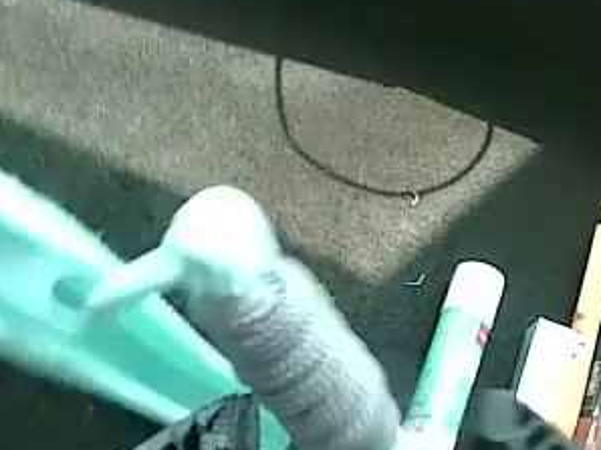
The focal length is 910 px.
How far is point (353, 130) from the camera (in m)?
0.417
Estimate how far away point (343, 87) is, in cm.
42.8
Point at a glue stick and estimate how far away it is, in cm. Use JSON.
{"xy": [450, 346], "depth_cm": 36.5}
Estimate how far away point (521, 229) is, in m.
0.401
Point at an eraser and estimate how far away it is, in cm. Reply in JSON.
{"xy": [547, 376], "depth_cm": 36.1}
